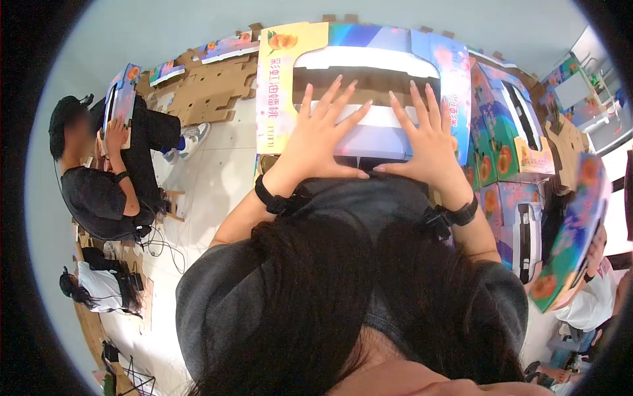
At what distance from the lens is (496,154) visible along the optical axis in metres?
0.447

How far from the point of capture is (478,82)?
1.481 ft

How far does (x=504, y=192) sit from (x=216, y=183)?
1281 mm

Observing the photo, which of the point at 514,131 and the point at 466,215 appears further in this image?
the point at 514,131

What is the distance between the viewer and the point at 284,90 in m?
0.304

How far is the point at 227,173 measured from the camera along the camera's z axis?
993 mm

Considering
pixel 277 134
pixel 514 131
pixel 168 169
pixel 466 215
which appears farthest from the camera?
pixel 168 169

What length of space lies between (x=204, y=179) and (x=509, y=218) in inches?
54.91

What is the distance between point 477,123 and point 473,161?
0.456 ft

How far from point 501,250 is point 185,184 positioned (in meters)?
1.532

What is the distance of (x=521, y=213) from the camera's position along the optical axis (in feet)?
1.669

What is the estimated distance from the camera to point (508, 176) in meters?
0.414

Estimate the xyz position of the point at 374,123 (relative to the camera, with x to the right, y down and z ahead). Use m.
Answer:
(0.073, -0.125, 0.330)

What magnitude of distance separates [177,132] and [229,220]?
3.345 feet

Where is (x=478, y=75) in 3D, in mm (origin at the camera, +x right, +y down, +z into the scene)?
(477, -392, 442)

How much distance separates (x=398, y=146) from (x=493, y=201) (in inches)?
16.06

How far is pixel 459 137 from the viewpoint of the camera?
12.00 inches

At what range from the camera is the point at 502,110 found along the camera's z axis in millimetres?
382

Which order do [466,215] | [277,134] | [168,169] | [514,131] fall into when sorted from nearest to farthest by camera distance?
[466,215] < [277,134] < [514,131] < [168,169]

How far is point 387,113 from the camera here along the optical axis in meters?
0.333

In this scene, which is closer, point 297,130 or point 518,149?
point 297,130

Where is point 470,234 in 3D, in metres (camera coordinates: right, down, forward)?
(0.241, 0.068, 0.288)
